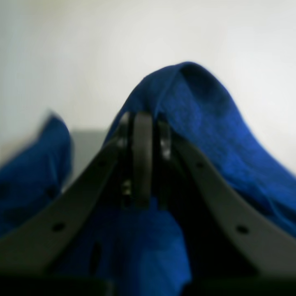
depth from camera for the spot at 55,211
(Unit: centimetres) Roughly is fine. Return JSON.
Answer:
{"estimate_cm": 6}
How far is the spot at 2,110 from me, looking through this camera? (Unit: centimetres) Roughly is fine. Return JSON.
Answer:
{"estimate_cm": 21}
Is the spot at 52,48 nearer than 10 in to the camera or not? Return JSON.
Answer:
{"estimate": true}
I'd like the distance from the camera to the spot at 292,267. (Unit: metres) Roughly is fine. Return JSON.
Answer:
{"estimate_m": 0.04}
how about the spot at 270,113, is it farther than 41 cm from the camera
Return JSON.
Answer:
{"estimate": false}
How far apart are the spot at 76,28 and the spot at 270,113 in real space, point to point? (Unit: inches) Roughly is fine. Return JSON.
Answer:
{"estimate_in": 7}
